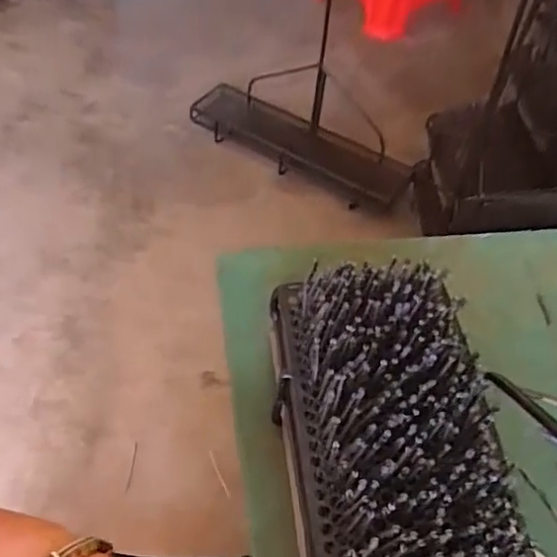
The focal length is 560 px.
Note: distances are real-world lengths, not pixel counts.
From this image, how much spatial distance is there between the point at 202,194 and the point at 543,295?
3.873ft

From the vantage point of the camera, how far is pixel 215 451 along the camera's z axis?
1092 millimetres

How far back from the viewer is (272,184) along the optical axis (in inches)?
63.13

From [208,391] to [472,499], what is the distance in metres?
0.902

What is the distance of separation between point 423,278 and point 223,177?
125.5 cm

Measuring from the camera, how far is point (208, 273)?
133.3 centimetres

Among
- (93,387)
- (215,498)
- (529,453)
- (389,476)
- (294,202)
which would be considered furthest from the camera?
(294,202)

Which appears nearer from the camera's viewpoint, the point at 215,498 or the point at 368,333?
the point at 368,333

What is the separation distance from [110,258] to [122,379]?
13.28 inches

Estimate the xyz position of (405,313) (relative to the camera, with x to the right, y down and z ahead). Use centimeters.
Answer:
(9.0, 3.0, 41.9)

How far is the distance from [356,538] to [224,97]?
5.016ft

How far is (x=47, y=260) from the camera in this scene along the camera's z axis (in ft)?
4.899

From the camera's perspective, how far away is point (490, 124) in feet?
4.582

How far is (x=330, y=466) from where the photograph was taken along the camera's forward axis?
1.207ft

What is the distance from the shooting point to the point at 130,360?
4.104ft

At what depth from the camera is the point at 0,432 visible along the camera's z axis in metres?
1.101

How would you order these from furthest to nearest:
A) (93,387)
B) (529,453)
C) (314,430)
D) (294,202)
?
(294,202)
(93,387)
(529,453)
(314,430)

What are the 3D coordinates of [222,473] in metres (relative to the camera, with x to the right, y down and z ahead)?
(-0.112, 0.390, 1.053)

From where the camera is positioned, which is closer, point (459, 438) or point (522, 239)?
point (459, 438)

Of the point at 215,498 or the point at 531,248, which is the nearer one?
the point at 531,248

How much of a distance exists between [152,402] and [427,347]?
0.900 meters

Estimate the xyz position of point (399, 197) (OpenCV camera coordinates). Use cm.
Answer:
(30.9, -19.0, 157.7)

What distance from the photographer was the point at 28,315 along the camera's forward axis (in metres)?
1.312
